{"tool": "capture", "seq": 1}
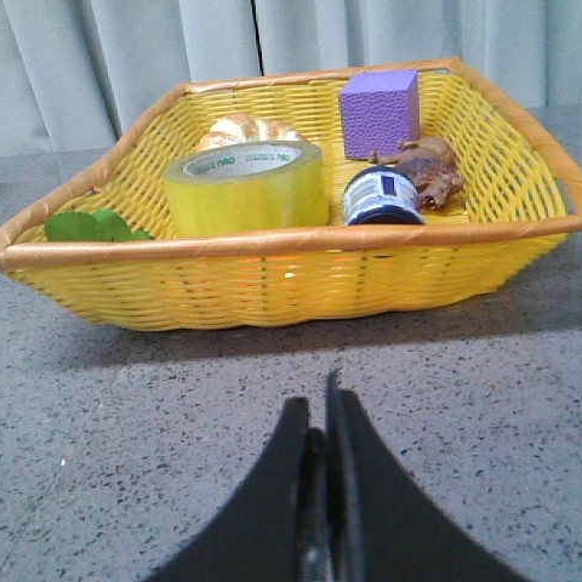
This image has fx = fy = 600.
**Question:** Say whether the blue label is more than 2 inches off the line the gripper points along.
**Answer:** No

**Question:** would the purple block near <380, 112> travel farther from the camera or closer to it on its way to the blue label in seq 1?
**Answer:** closer

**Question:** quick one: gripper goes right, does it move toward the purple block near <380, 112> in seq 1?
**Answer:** Yes

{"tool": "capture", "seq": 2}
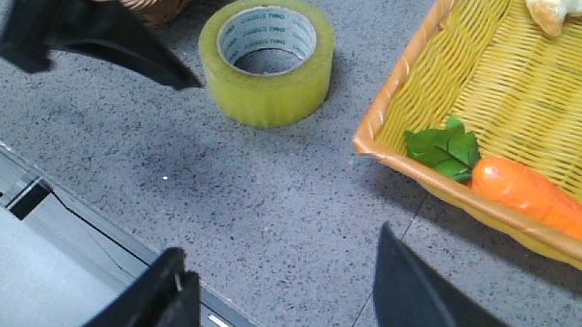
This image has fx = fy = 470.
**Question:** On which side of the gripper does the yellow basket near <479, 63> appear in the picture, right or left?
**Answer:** right

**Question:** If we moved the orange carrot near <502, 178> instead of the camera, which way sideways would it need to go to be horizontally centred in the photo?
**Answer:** left

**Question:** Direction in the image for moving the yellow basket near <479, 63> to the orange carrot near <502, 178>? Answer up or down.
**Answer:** down

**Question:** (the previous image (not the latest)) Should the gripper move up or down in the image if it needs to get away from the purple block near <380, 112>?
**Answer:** down

